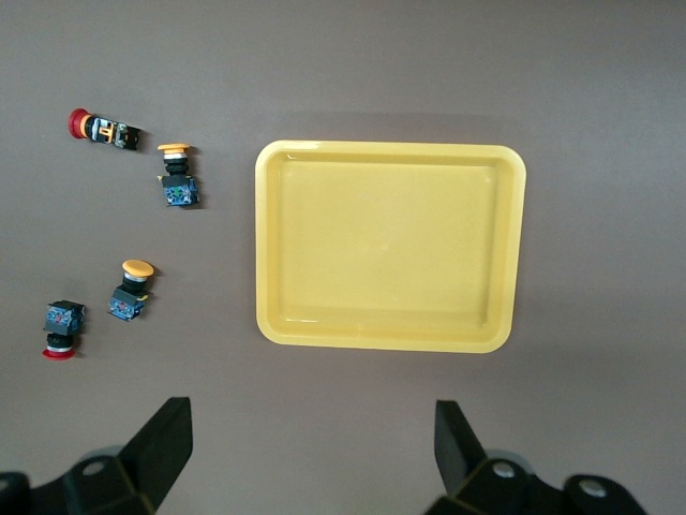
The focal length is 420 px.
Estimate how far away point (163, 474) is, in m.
0.127
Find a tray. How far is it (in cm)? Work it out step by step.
Location: (389, 240)
Edges: (256, 241), (518, 250)
Apparent size = √((518 − 256)² + (250 − 241)²) = 262 px
Real size ≈ 33.0 cm
Distance = focal length × real size / apparent size = 420 × 33.0 / 262 = 52.9 cm
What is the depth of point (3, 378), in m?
0.619
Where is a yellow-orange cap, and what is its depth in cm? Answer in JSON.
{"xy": [134, 267], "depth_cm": 55.8}
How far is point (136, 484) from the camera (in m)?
0.111
